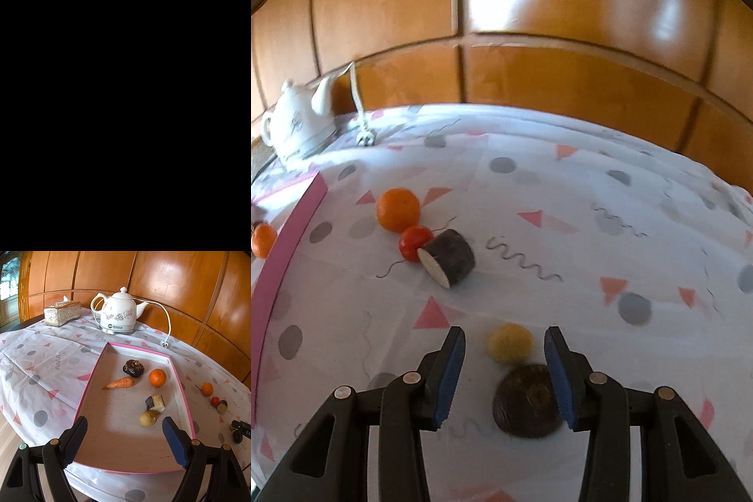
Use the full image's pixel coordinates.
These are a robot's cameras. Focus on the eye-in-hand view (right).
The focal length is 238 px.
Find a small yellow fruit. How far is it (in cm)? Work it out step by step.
Position in the image: (510, 343)
Endpoints: (487, 344), (534, 344)
Span in pixels = 534 - 487 = 47 px
Real span ~ 2.7 cm
Depth = focal length * real span / span in pixels = 238 * 2.7 / 47 = 13.7 cm
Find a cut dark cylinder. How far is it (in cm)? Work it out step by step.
Position in the image: (449, 262)
Endpoints: (432, 238), (464, 278)
Span in pixels = sqrt((464 - 432)**2 + (278 - 238)**2) = 51 px
Real span ~ 3.5 cm
Depth = focal length * real span / span in pixels = 238 * 3.5 / 51 = 16.3 cm
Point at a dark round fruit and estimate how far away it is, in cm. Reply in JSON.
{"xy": [527, 401], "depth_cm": 10.9}
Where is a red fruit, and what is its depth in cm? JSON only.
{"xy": [415, 242], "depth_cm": 16.8}
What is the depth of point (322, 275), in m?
0.169
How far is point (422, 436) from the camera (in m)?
0.110
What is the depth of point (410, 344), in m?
0.144
